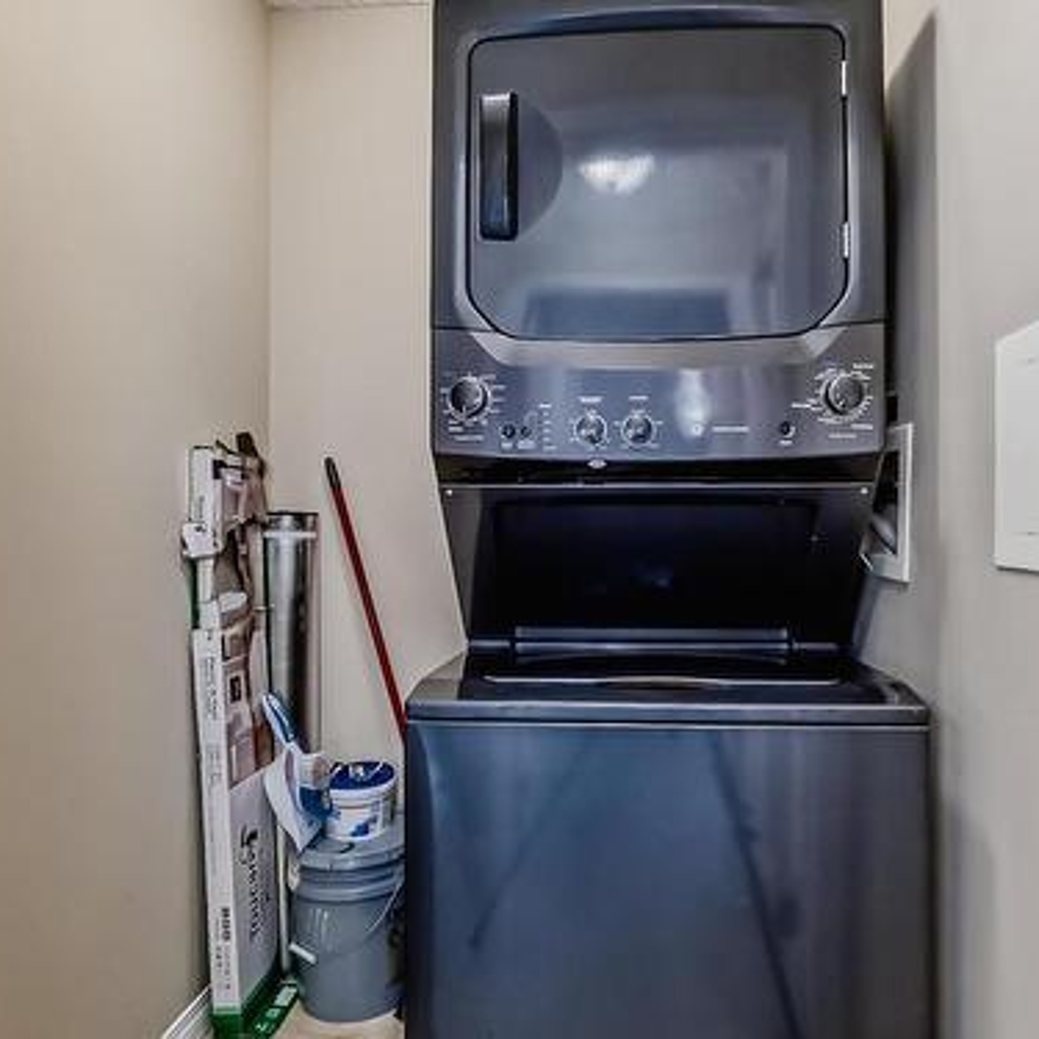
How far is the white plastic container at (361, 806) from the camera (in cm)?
203.9
